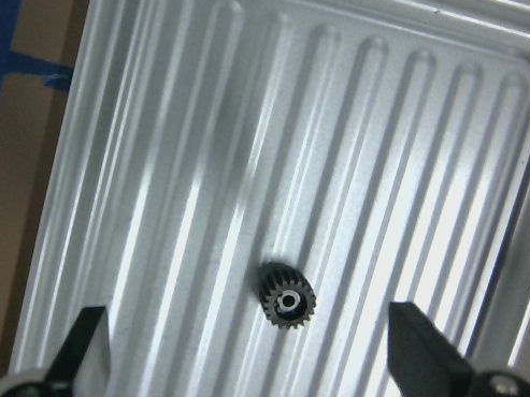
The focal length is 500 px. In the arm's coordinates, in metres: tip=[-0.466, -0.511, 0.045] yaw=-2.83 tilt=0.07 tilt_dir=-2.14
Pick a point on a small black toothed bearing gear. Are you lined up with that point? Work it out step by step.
Small black toothed bearing gear: at (286, 294)
Where the gripper would land: (231, 272)
Gap right in the image ≈ 0.021 m
Gap up in the image ≈ -0.007 m
Image right, in the arm's axes = (cos(yaw), sin(yaw)) = (cos(-2.83), sin(-2.83)) = (-0.952, -0.307)
Image up, in the arm's axes = (-sin(yaw), cos(yaw)) = (0.307, -0.952)
Move = gap right × image right + gap up × image up = 0.021 × (-0.952, -0.307) + (-0.007) × (0.307, -0.952) = (-0.022, 0.000) m
New position = tip + move = (-0.466, -0.511) + (-0.022, 0.000) = (-0.488, -0.511) m
Distance to move = √((-0.022)² + 0.000²) = 0.022 m
Lined up (within 0.02 m)? 0.022 ≥ 0.02, so no
